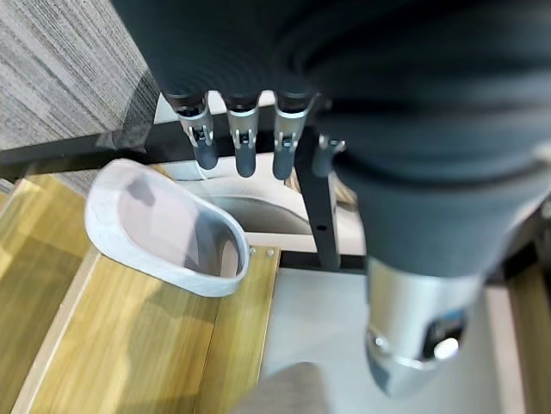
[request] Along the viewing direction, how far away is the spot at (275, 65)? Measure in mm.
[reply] It's about 54 millimeters away.
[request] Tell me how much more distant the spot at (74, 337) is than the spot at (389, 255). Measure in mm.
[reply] The spot at (74, 337) is farther by 125 millimeters.
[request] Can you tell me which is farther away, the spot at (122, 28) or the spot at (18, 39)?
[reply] The spot at (122, 28), by depth.
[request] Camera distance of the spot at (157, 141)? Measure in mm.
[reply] It's about 201 millimeters away.
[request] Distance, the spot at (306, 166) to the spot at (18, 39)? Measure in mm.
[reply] Roughly 585 millimeters in a straight line.
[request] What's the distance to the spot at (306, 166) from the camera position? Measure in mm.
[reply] About 180 millimeters from the camera.
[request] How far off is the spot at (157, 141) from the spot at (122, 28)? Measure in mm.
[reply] Roughly 615 millimeters in a straight line.
